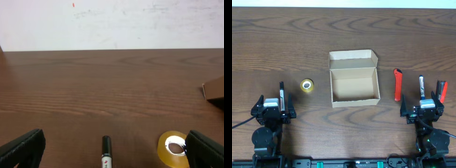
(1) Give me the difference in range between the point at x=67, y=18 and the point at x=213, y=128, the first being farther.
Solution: approximately 0.29 m
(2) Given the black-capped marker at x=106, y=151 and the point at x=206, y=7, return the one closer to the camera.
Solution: the black-capped marker at x=106, y=151
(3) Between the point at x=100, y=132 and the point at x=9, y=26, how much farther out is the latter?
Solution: approximately 0.33 m
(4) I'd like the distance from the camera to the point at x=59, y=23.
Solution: approximately 0.58 m
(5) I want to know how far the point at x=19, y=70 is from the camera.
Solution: approximately 0.51 m
